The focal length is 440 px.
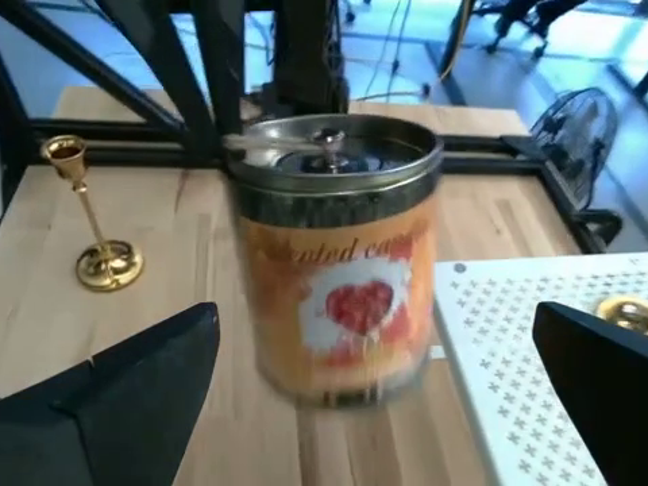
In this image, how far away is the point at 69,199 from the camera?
54.0 cm

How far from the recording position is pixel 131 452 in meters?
0.07

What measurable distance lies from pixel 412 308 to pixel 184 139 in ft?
1.63

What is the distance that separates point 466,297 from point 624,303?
126mm

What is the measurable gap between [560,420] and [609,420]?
0.23 m

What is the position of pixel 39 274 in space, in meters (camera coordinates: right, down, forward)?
(-0.298, 0.033, 0.470)

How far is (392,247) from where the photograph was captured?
0.425ft

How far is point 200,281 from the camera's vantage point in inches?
19.16

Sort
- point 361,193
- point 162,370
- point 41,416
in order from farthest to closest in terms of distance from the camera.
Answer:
point 361,193 → point 162,370 → point 41,416

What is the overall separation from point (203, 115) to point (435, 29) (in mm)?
3380

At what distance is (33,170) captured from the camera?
0.56 meters

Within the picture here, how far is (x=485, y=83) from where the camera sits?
264.8cm

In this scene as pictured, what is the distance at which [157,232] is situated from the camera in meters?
0.52

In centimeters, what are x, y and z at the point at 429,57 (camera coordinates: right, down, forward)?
(68.2, -119.1, 275.9)

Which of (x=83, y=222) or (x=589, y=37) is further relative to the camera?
(x=589, y=37)

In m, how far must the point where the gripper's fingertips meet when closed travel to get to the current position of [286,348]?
0.05

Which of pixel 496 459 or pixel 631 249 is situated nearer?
pixel 496 459

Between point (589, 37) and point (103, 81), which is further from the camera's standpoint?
point (589, 37)

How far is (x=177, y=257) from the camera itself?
19.86 inches

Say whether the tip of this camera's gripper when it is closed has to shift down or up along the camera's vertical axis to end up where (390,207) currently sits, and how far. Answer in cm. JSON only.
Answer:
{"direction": "up", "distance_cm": 2.9}

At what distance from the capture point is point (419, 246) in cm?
13.7

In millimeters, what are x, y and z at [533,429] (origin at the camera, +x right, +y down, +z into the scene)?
(130, 116, 262)

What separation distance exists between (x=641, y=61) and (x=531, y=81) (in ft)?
3.87

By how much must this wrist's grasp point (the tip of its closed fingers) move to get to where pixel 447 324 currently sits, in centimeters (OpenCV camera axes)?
(7.2, 4.0, 19.7)

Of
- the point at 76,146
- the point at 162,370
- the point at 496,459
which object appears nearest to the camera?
the point at 162,370

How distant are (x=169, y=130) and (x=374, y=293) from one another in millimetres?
493

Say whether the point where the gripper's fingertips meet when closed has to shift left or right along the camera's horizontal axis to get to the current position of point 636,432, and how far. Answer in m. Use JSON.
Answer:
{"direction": "right", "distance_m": 0.039}
